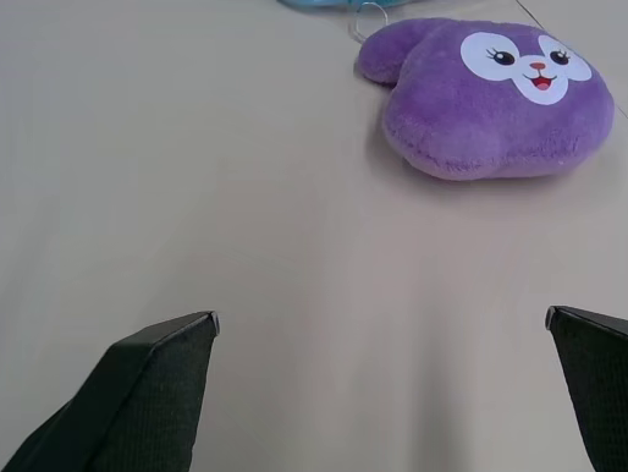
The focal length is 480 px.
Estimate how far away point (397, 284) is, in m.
0.195
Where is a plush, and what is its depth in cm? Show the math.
Position in the image: (492, 98)
Edge pixels: (389, 99), (612, 99)
Size in the image = 612 - 389 = 223 px
Real size ≈ 9.9 cm
Distance = focal length * real size / size in the image = 480 * 9.9 / 223 = 21.3 cm
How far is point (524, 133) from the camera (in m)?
0.199
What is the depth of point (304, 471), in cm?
14.6
